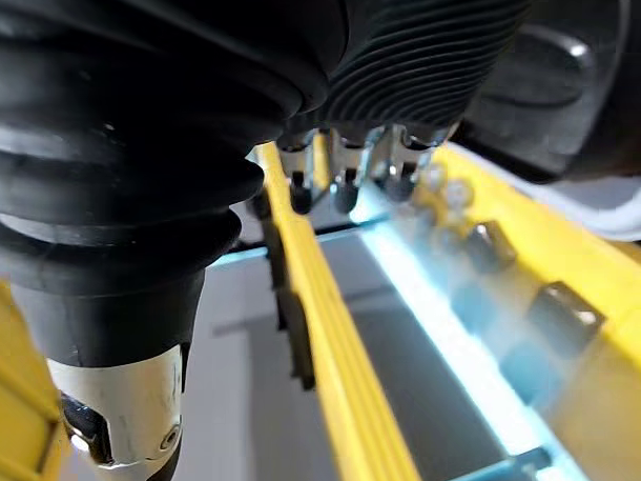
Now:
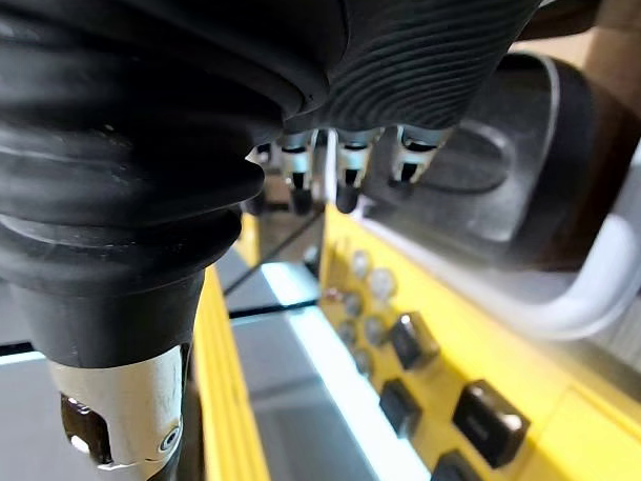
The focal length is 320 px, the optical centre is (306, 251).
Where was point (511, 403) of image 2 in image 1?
[586, 301]
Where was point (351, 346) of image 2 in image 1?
[425, 257]
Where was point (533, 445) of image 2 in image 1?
[606, 338]
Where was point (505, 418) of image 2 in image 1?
[580, 315]
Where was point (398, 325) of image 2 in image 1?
[474, 235]
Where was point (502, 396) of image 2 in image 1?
[578, 295]
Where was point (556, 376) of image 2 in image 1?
[637, 275]
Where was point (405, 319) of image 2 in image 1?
[480, 228]
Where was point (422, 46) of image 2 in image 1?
on the gripper
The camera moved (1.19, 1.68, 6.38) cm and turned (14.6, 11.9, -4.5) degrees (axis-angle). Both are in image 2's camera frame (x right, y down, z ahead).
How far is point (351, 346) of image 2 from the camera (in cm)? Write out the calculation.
Same point in image 1: (425, 257)
Lens distortion: small
Without the rotation = (425, 257) rotated by (-14.6, -11.9, 4.5) degrees = (353, 345)
Disparity in x = 353 - 351 = 2 px, too small to triangulate
Estimated depth ≈ 102.4 cm
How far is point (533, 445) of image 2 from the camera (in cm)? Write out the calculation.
Same point in image 1: (606, 338)
Lens distortion: small
Without the rotation = (606, 338) rotated by (-14.6, -11.9, 4.5) degrees = (514, 433)
Disparity in x = 514 - 533 = -19 px
Pixels from centre = 514 - 306 = 208 px
Depth = (focal length * move right - pixels from centre * move ahead) / disparity = (320 * 1.19 - 208 * 6.38) / (-19) = (380.8 - 1327.04) / (-19) = -946.24 / (-19) = 49.8 cm
